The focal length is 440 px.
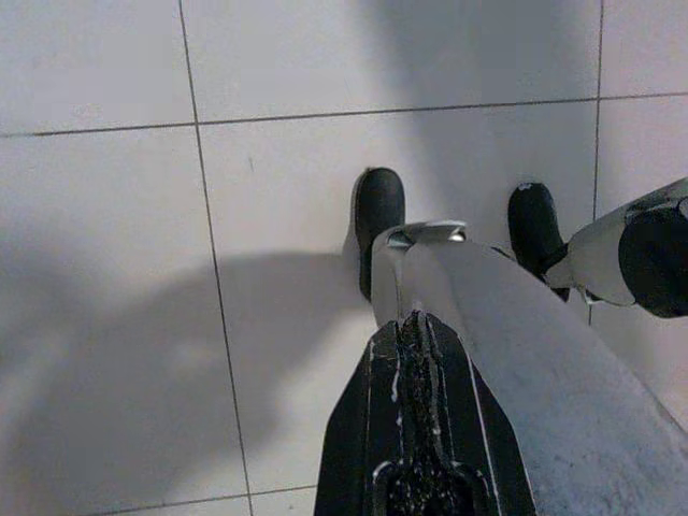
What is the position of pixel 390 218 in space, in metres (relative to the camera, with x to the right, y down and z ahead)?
(0.056, -0.047, 0.557)

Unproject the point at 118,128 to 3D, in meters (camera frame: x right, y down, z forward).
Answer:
(-0.281, -0.156, 0.530)

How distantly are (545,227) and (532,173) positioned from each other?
8.5cm

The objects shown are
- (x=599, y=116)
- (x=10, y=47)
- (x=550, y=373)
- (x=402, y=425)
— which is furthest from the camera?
(x=599, y=116)

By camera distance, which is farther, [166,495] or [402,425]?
[166,495]

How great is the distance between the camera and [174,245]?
56.4 centimetres

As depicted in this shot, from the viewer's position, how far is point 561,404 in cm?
11.6

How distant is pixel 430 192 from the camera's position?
0.601 m

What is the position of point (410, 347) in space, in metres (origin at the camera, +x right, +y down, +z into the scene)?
(0.013, 0.019, 0.091)

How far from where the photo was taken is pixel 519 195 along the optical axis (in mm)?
600

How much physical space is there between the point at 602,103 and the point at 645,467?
64.3cm

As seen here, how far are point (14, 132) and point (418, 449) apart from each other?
630 millimetres

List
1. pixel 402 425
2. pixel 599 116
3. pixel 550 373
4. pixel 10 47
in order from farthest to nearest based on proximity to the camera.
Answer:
pixel 599 116 > pixel 10 47 > pixel 550 373 > pixel 402 425

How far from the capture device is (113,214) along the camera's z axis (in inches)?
21.51

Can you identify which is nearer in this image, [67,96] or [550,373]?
[550,373]

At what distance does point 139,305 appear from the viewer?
57.3cm

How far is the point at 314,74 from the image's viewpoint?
21.67 inches

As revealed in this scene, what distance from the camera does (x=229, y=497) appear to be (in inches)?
25.69

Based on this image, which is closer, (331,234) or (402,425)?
(402,425)

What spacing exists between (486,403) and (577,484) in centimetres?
4.1

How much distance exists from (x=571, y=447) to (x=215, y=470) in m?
0.650

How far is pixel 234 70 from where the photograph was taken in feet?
1.757

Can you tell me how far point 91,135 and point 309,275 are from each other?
32.1 centimetres
